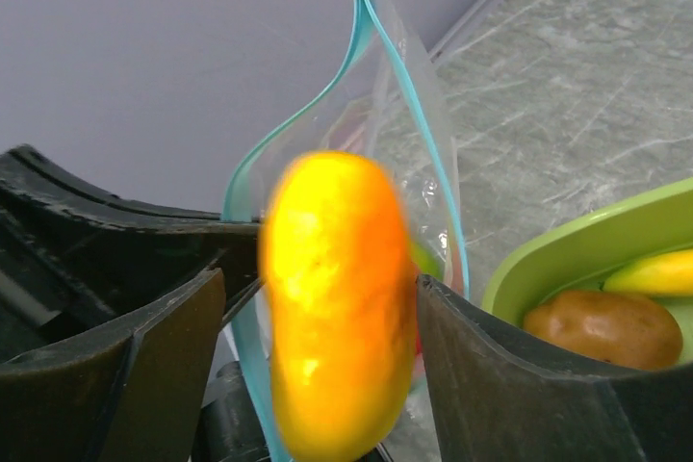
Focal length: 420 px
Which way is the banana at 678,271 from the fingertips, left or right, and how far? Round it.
23 centimeters right
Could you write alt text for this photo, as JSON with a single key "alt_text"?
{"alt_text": "A black gripper holding a yellow-orange, fruit-like object by an open clear bag with teal edges, next to a green container of food-like items."}
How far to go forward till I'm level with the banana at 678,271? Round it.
around 7 centimeters
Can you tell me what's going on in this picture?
A black gripper holds a yellow-orange object that looks like a toy fruit or vegetable in front of an open clear plastic bag with teal edges, while a green container with a brown potato-like item and a yellow item sits to the right on a grey surface.
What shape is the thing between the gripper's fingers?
It is a long, rounded oblong, slightly pinched in the middle.
